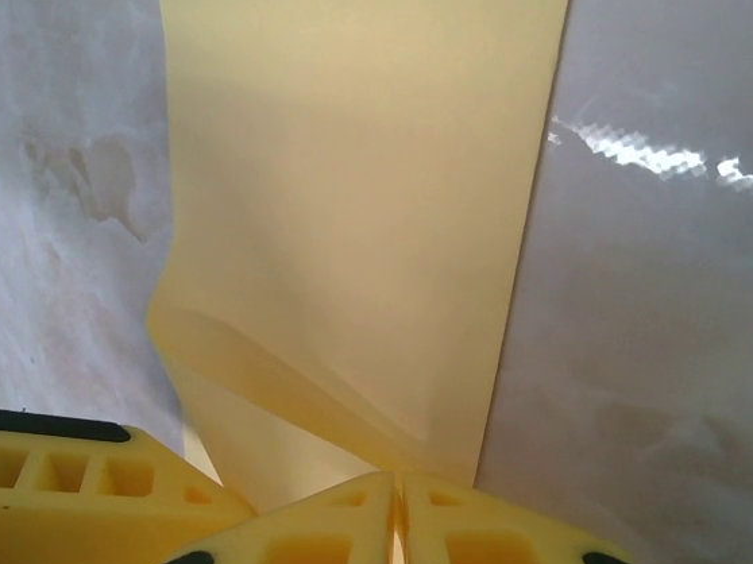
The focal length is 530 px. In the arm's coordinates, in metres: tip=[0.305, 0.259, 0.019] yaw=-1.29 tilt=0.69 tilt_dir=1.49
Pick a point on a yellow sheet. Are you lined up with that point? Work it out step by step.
Yellow sheet: pixel (359, 107)
Where the gripper would land if it went straight down: (432, 472)
Error right in the picture ≈ -0.015 m
Error up in the picture ≈ 0.067 m
Picture right, in the arm's axes = (cos(yaw), sin(yaw)) = (cos(-1.29), sin(-1.29)) = (0.277, -0.961)
Picture up, in the arm's axes = (-sin(yaw), cos(yaw)) = (0.961, 0.277)
Move = error right × picture right + error up × picture up = -0.015 × (0.277, -0.961) + 0.067 × (0.961, 0.277) = (0.060, 0.033) m
Target = tip + move = (0.305, 0.259) + (0.060, 0.033) = (0.365, 0.292) m
Length of the move = √(0.060² + 0.033²) = 0.068 m
Lined up (within 0.02 m)? 0.068 ≥ 0.02, so no
